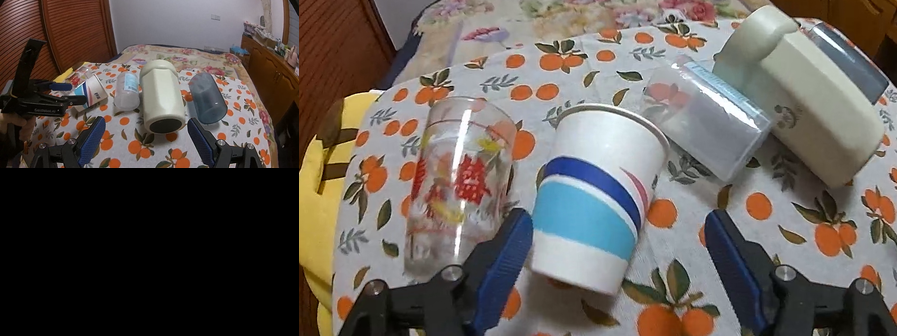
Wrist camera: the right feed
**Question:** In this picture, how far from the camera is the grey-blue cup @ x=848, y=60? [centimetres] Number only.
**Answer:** 21.7

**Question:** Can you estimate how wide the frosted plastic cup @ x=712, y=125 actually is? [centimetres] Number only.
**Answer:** 5.3

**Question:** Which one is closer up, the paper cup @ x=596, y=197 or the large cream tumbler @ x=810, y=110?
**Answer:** paper cup

